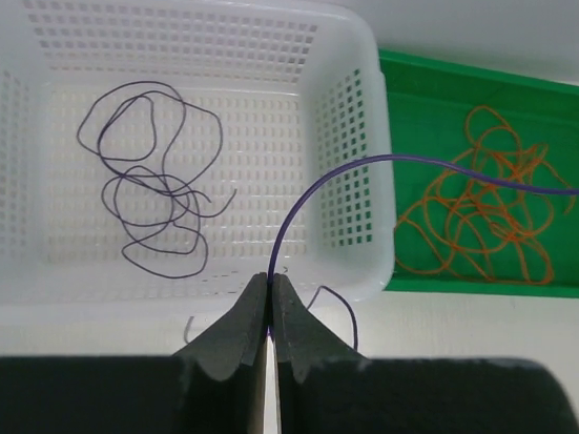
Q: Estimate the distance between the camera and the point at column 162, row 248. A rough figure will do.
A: Estimated at 16 in.
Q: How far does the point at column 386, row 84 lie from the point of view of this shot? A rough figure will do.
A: The camera is 19 in from the point at column 386, row 84.
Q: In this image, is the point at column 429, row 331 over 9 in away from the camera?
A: yes
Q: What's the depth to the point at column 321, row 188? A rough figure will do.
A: 17 in from the camera.
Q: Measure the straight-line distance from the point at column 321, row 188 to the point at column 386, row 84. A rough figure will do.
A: Close to 6 in.
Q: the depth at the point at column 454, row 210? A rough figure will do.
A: I'd say 19 in.
